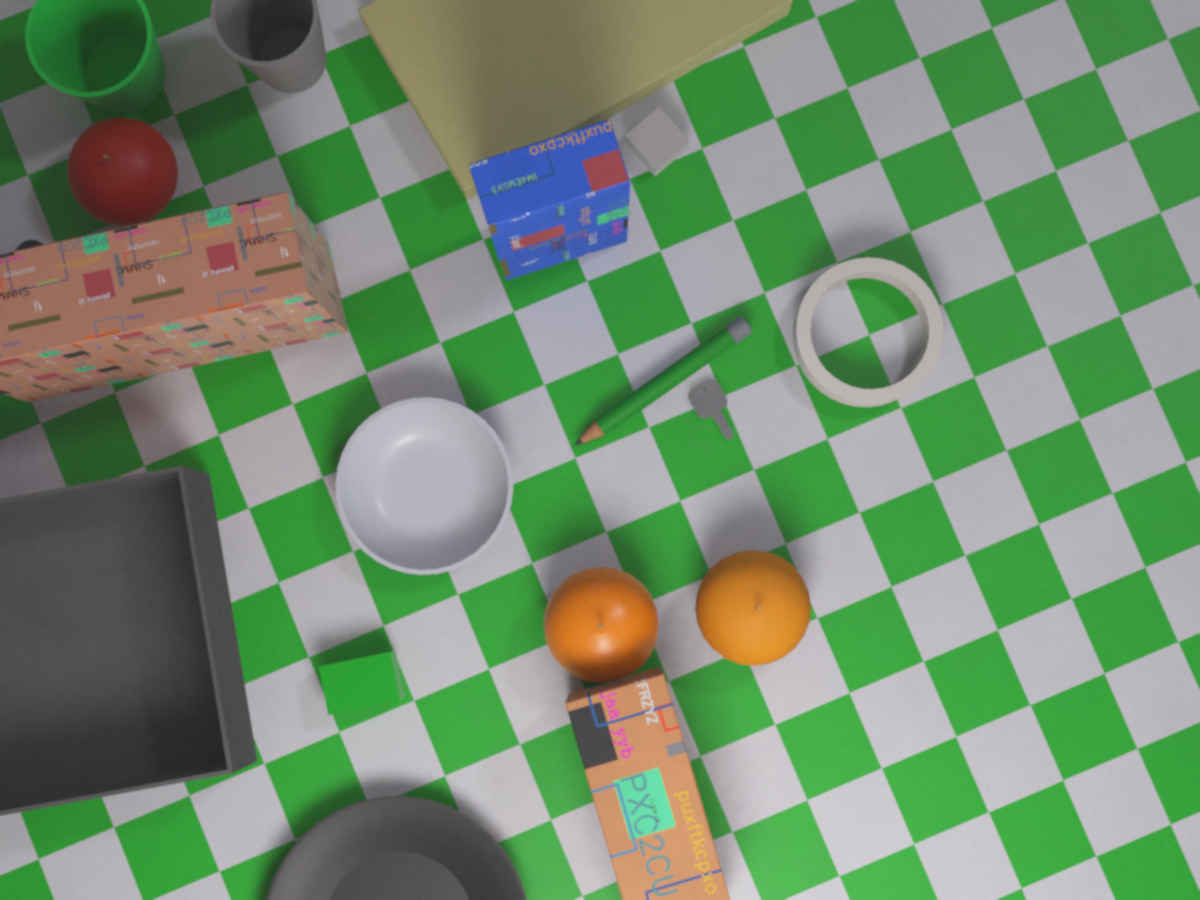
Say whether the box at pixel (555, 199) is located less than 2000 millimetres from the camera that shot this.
yes
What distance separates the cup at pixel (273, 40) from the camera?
1200 millimetres
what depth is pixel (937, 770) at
1167 millimetres
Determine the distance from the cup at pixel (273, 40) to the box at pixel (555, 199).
296 millimetres
